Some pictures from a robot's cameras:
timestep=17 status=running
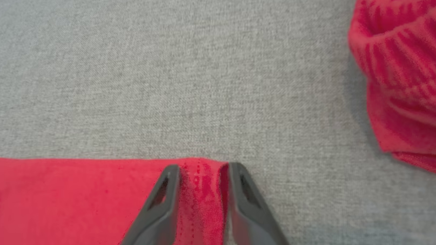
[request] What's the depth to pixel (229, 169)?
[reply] About 9.3 centimeters from the camera.
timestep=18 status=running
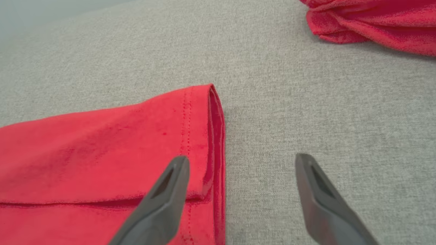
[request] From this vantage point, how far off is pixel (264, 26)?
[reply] I'd say 24.5 centimeters.
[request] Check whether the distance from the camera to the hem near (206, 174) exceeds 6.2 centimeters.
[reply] Yes.
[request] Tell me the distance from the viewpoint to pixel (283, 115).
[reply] 17.5 centimeters, roughly.
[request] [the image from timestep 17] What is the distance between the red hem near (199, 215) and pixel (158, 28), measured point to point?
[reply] Around 9.9 centimeters.
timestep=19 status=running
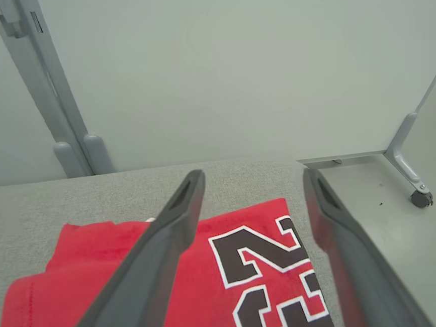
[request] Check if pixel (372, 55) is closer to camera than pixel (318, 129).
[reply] Yes.
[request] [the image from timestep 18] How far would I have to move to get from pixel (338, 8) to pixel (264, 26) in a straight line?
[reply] It comes to 7.2 centimeters.
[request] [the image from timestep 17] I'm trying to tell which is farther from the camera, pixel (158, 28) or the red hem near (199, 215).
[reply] It would be pixel (158, 28).
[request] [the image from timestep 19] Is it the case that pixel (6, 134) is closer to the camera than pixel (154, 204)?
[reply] No.
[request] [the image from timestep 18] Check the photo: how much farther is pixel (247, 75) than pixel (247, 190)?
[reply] Around 5.6 centimeters deeper.
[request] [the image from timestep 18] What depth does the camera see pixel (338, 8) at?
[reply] The camera is 18.6 centimeters from pixel (338, 8).
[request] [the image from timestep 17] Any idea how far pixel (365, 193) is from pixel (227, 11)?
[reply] About 10.0 centimeters, straight-line.
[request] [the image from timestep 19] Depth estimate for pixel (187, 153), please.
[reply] The camera is 66.9 centimeters from pixel (187, 153).
